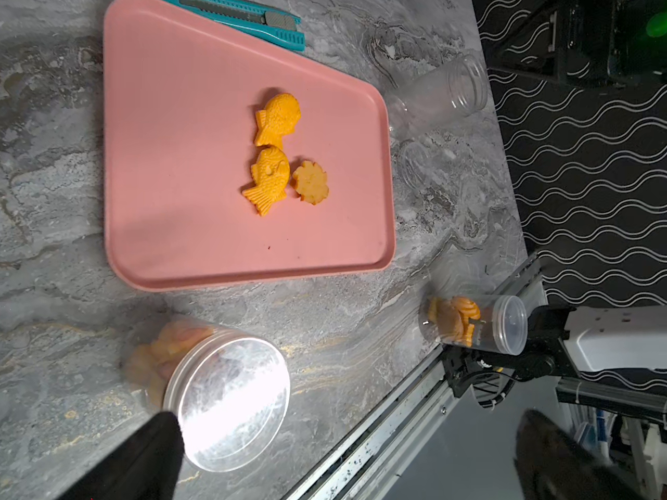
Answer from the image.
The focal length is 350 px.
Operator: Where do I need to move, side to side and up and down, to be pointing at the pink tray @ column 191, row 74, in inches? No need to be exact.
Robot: Shift it 5 inches to the left and 3 inches up.
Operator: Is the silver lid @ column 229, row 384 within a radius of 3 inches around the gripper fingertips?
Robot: No.
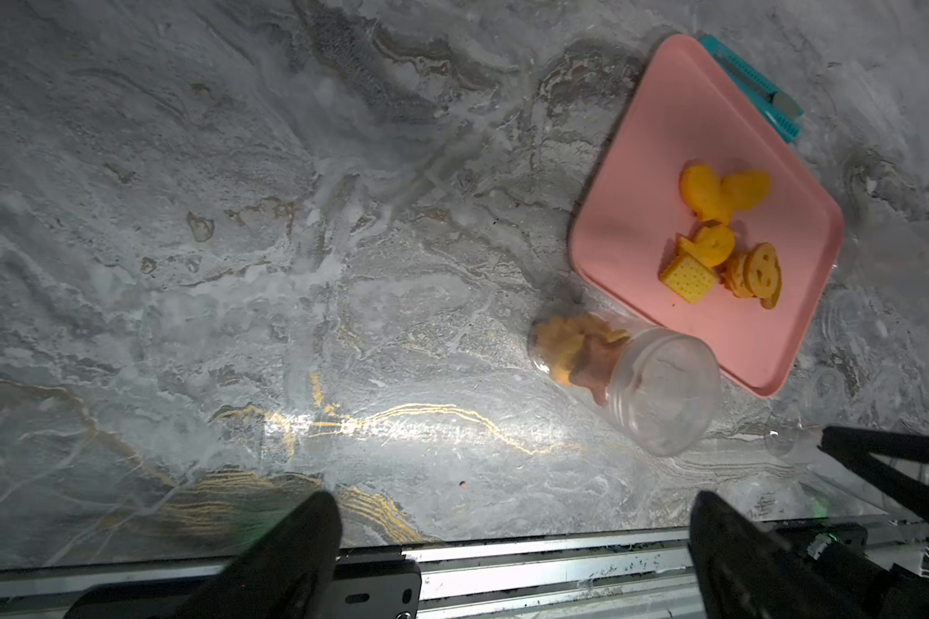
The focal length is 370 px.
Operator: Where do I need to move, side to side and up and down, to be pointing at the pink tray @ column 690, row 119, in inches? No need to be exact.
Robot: Shift it 6 inches to the right and 3 inches up.
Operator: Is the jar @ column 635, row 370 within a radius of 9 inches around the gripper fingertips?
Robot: Yes.
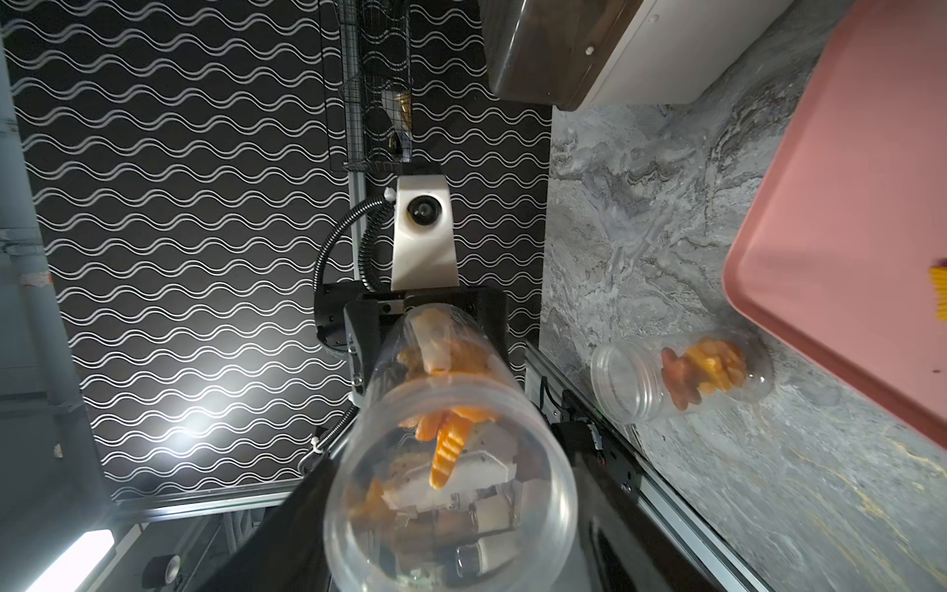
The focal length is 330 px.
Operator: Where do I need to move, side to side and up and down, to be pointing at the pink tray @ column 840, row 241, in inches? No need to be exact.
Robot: Shift it 10 inches to the right and 1 inch up.
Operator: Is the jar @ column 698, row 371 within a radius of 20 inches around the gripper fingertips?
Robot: Yes.
